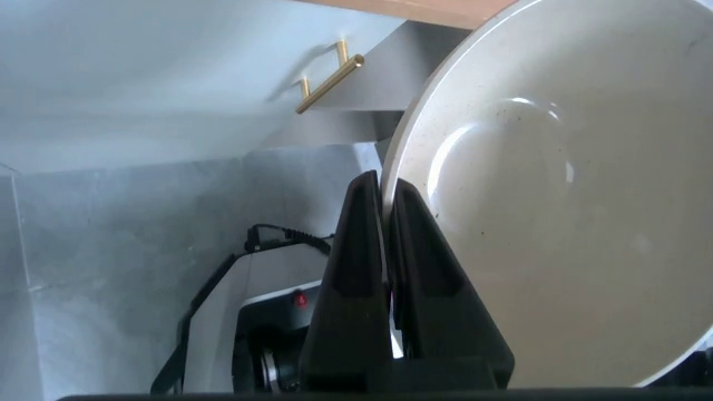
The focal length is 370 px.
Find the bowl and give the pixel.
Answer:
[557,212]

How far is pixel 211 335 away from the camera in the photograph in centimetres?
65.9

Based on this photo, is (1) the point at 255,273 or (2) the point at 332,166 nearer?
(1) the point at 255,273

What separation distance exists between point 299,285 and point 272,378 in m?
0.182

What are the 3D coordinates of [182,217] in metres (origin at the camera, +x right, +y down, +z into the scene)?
(-0.398, 0.027, 0.828)

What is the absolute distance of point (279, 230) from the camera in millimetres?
810

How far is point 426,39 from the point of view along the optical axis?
2.379 ft

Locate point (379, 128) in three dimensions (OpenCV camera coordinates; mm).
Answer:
(62, -209, 988)

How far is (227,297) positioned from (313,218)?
13.69 inches

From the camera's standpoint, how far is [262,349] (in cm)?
70.4

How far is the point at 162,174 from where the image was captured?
799mm

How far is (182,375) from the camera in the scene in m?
0.674

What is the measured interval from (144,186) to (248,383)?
470 millimetres

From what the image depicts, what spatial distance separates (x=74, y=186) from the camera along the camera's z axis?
721 mm

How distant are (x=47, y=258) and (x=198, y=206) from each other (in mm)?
298

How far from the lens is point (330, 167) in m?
0.983
